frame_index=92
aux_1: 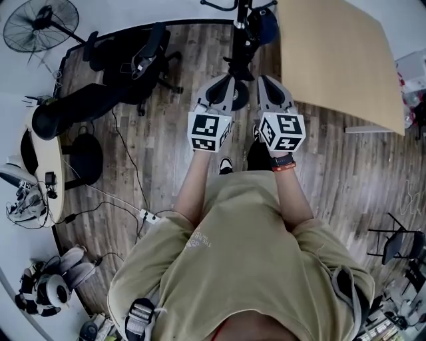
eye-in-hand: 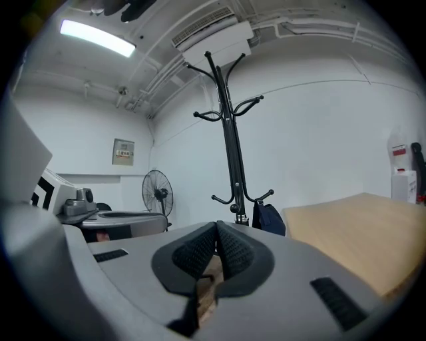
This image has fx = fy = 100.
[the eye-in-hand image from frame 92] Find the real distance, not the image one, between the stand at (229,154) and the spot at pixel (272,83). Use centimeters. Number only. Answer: 166.8
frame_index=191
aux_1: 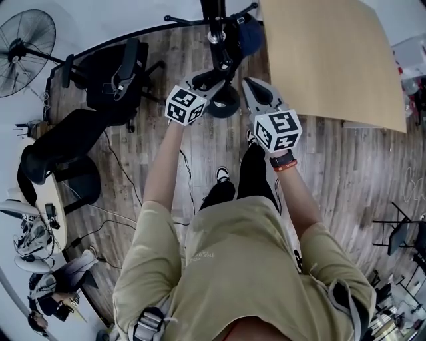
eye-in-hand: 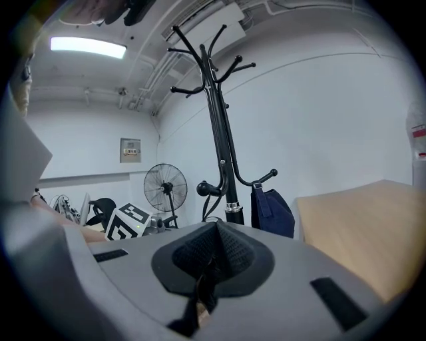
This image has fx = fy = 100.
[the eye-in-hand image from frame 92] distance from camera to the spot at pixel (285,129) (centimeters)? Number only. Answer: 105.0
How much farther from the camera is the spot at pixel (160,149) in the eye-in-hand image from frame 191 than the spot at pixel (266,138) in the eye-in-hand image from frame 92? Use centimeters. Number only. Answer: 132.9
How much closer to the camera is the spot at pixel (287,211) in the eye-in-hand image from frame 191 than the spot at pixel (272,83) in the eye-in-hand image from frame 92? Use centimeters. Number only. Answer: 87.0
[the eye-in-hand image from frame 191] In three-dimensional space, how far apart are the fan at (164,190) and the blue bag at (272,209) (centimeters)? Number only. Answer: 177.1
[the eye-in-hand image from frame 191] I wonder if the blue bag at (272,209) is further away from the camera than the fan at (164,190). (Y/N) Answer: N
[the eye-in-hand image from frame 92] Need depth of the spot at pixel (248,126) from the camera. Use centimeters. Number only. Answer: 128.7
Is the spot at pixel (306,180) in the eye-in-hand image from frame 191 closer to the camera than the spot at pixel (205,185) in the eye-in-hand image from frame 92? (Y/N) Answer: Y
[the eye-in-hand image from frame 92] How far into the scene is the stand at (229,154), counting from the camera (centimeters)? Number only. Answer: 38.1
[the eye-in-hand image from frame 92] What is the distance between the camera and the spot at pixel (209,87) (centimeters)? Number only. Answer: 167.1
